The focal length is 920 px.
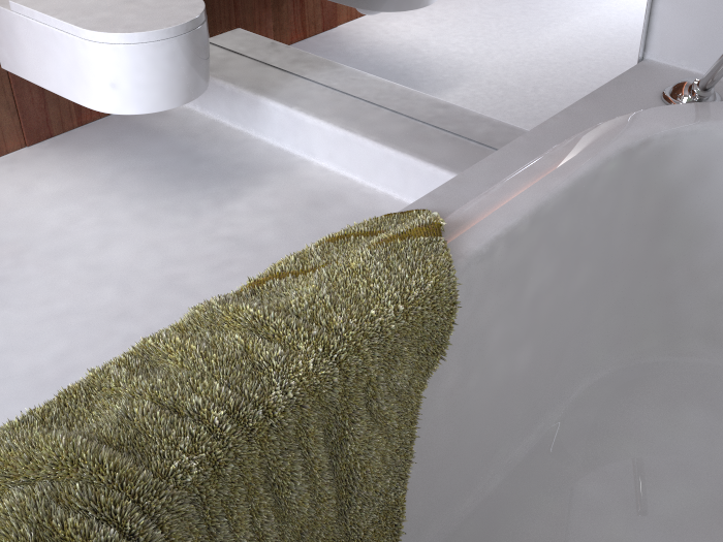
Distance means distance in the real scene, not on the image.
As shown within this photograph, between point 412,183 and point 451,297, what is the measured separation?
1.11m

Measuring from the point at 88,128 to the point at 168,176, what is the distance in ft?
1.28

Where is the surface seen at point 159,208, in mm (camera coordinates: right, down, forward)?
(-491, -154, 2266)

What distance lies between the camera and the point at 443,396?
1.28m

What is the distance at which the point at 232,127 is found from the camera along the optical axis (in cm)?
262

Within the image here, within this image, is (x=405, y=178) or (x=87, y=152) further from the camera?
(x=87, y=152)

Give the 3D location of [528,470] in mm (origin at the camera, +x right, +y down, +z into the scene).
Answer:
(265, 317, 1449)

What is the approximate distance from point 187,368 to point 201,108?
181 cm

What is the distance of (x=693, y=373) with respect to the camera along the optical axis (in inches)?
63.9

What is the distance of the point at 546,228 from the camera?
4.44 feet

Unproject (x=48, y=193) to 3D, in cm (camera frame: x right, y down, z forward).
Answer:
(-78, -19, 233)

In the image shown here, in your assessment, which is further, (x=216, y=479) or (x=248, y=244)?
(x=248, y=244)

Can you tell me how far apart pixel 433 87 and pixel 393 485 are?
1324 mm

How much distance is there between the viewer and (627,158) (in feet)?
4.85

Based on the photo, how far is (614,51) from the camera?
1.87 m

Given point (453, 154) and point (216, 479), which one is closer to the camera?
point (216, 479)

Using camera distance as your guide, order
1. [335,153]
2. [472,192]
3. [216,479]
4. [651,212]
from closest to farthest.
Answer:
1. [216,479]
2. [472,192]
3. [651,212]
4. [335,153]

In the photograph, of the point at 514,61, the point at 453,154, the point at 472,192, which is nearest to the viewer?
the point at 472,192

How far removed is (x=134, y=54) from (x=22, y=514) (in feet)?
4.63

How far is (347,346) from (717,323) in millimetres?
903

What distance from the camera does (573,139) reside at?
4.87 feet

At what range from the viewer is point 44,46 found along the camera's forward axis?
2.19 m

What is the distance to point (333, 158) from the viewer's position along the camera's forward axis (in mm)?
2393
